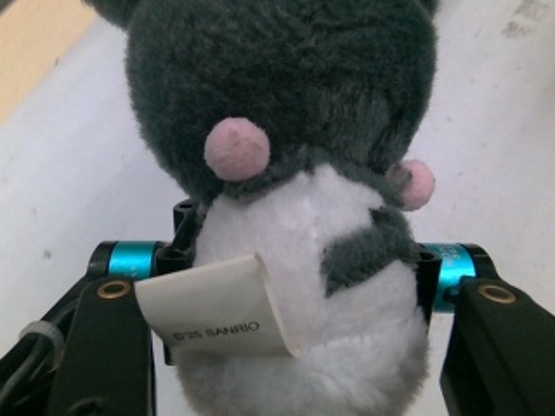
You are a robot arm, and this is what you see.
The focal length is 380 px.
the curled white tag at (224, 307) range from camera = 59 millimeters
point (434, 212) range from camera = 280 millimeters
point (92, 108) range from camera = 269 millimeters
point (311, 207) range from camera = 58 millimeters
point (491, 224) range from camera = 284 millimeters
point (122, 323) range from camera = 62 millimeters
